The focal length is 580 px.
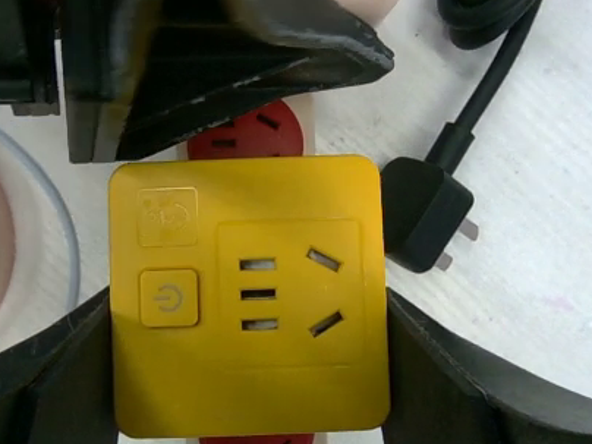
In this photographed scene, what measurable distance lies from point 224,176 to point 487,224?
0.471ft

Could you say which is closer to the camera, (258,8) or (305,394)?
(258,8)

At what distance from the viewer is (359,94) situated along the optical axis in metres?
0.22

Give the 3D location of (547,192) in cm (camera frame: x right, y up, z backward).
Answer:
(9.8, 1.1, -23.2)

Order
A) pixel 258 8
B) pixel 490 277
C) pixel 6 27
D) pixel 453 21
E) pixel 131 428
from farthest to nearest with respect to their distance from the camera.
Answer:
pixel 490 277 > pixel 453 21 > pixel 131 428 > pixel 6 27 > pixel 258 8

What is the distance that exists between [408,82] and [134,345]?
0.15 meters

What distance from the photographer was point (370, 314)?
0.12 m

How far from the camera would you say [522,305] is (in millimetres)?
233

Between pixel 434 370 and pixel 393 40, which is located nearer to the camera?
pixel 434 370

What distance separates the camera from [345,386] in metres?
0.12

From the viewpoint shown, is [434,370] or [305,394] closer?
[434,370]

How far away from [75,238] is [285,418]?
133 mm

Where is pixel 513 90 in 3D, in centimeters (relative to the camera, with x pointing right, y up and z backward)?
(8.4, 5.1, -23.0)

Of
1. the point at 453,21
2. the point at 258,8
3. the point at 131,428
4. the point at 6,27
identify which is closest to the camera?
the point at 258,8

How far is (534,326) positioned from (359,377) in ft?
0.46

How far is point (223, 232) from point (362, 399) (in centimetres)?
4.5

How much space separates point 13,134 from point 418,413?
0.601ft

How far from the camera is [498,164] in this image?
0.755 feet

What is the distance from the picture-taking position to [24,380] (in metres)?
0.08

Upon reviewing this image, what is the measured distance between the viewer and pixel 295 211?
11.9 centimetres

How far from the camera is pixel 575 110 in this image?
9.13 inches

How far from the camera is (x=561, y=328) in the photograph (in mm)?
234

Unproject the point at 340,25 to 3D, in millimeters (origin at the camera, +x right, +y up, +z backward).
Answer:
(9, 40, -117)
